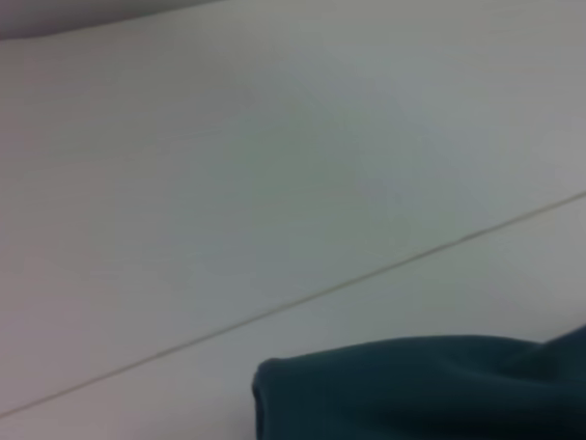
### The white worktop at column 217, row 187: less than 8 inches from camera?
Nope.

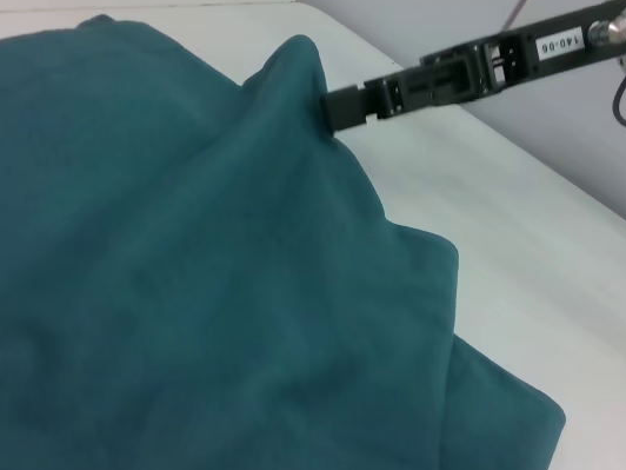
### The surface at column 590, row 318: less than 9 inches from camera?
Nope.

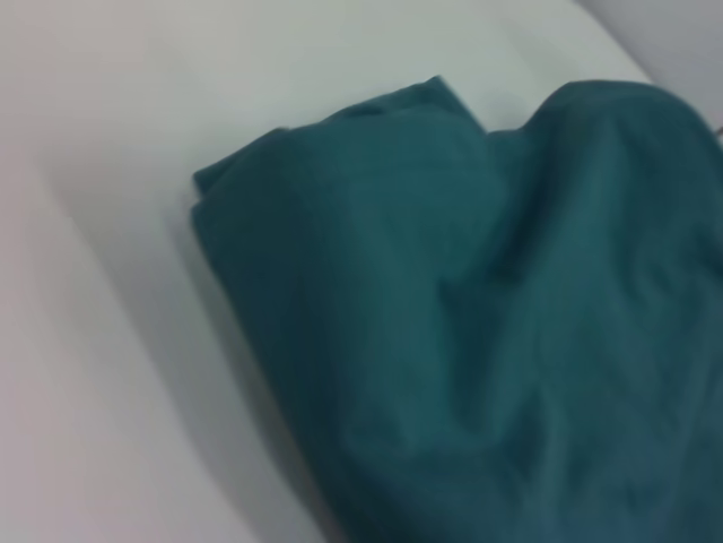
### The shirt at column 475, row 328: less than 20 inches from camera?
Yep.

